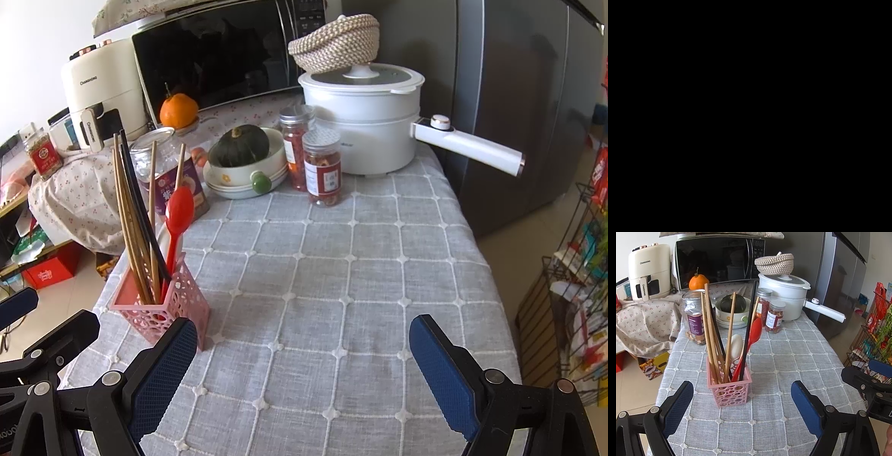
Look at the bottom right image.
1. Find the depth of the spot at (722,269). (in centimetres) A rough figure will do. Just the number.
55
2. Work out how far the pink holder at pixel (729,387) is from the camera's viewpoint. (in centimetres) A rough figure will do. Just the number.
22
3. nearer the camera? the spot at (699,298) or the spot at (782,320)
spot at (699,298)
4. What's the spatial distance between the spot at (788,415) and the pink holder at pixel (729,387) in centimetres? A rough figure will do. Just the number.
16
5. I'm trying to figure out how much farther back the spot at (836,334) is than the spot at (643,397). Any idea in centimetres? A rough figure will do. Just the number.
59
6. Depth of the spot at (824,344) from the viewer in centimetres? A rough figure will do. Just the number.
48
